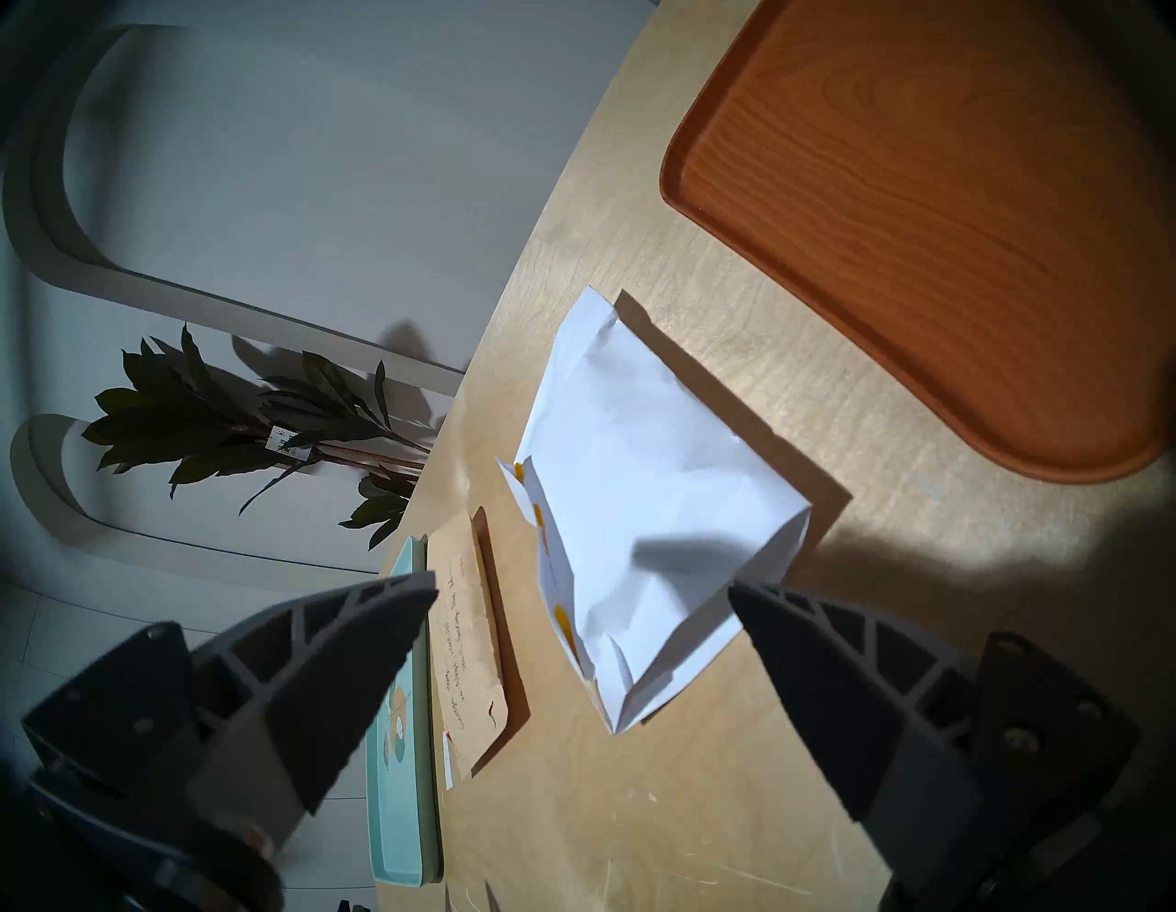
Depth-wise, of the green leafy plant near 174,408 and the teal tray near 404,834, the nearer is the teal tray.
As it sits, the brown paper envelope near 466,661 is 25 millimetres tall.
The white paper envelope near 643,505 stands 33 millimetres high.
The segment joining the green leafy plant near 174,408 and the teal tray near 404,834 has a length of 1264 millimetres.
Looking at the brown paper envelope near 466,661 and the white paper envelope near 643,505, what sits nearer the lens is the white paper envelope.
